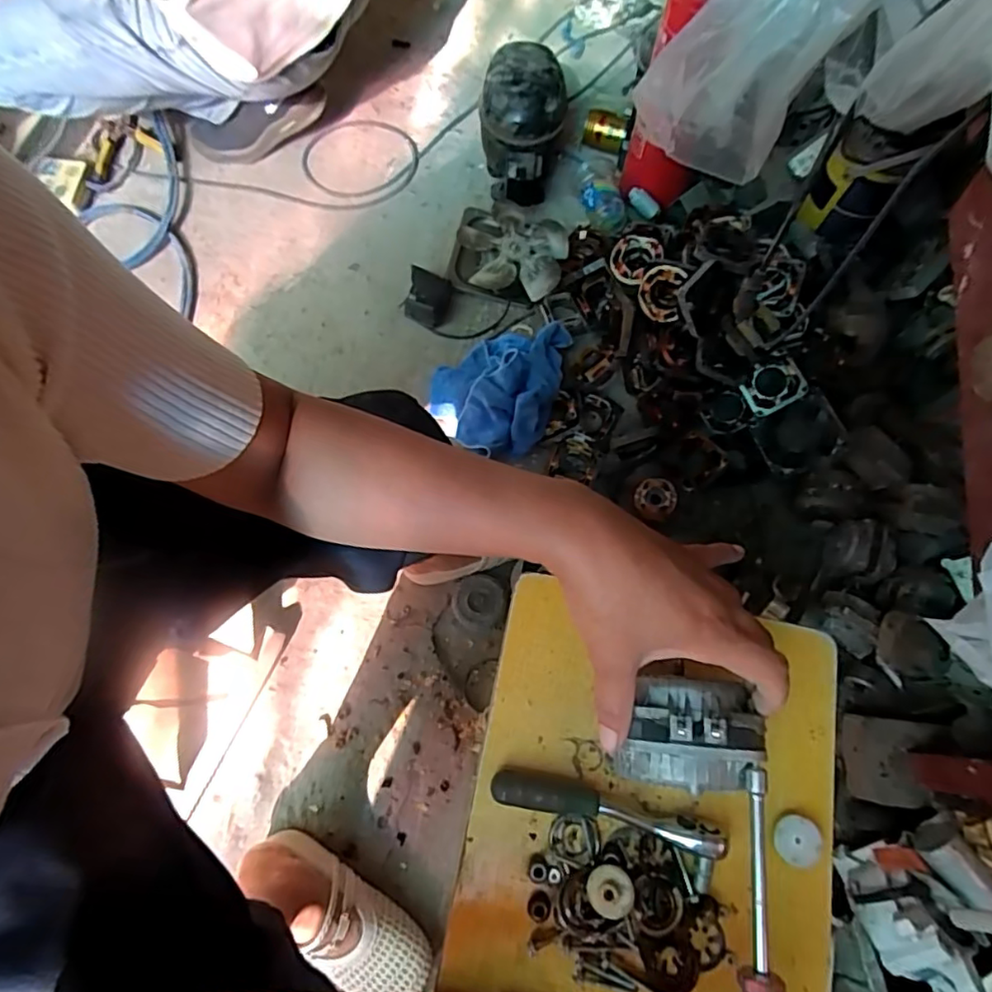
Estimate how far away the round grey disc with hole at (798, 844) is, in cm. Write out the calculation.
Edges: (799, 813), (799, 869)
Real size across the line of sight ~ 3.5 cm
Size in pixels = 869 - 813 = 56 px
Focal length ~ 590 px
Depth = focal length * real size / size in pixels = 590 * 3.5 / 56 = 36.9 cm
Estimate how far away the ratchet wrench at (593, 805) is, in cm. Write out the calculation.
Edges: (492, 779), (727, 841)
Real size across the line of sight ~ 15.9 cm
Size in pixels = sqrt((727 - 492)**2 + (841 - 779)**2) = 243 px
Depth = focal length * real size / size in pixels = 590 * 15.9 / 243 = 38.6 cm
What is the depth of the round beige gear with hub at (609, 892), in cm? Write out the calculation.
Edges: (609, 864), (609, 920)
Real size across the line of sight ~ 3.4 cm
Size in pixels = 920 - 864 = 56 px
Depth = focal length * real size / size in pixels = 590 * 3.4 / 56 = 35.8 cm
